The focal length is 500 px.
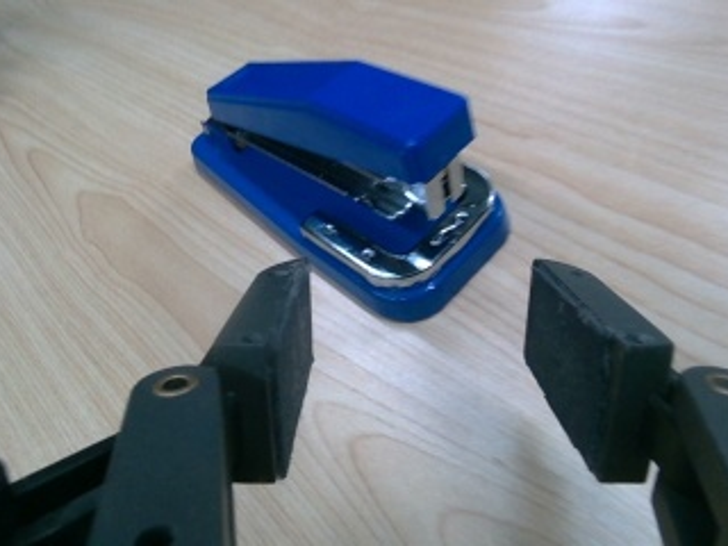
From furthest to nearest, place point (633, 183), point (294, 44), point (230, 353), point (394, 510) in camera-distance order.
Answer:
point (294, 44)
point (633, 183)
point (394, 510)
point (230, 353)

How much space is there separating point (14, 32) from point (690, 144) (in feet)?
1.41

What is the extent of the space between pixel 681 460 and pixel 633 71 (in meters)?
0.19

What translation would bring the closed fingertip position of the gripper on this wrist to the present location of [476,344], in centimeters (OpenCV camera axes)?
(2.0, 1.4, 3.1)

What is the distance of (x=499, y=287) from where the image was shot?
0.15 m

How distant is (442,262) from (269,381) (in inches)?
3.51

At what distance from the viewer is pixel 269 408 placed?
0.231 feet

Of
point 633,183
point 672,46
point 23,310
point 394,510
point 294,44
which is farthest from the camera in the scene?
point 294,44

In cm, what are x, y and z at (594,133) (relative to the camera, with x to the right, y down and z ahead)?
(8.8, -5.3, 18.5)

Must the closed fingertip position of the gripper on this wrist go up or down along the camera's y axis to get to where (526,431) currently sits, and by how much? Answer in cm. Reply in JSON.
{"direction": "down", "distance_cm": 3.4}

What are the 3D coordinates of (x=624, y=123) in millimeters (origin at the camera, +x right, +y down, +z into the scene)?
(100, -57, 185)

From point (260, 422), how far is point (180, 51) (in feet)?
0.93

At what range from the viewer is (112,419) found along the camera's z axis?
152 mm

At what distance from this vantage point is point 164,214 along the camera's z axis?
0.20 metres

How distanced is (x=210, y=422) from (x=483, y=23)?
0.25 m

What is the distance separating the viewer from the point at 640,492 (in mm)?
111

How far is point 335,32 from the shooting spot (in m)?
0.27

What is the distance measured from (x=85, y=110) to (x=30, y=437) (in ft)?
0.62

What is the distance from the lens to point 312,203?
0.17m

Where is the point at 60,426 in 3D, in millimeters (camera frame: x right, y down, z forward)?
(-93, 47, 154)

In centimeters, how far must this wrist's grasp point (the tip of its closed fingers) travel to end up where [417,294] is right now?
3.5

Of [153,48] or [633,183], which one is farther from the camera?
[153,48]

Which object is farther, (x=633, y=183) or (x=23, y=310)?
(x=23, y=310)

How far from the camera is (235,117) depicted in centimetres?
18.2

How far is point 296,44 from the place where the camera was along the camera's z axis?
271 mm

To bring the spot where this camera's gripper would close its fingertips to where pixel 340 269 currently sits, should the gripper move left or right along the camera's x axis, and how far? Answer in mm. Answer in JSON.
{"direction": "left", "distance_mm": 20}

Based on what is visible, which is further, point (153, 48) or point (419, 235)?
point (153, 48)
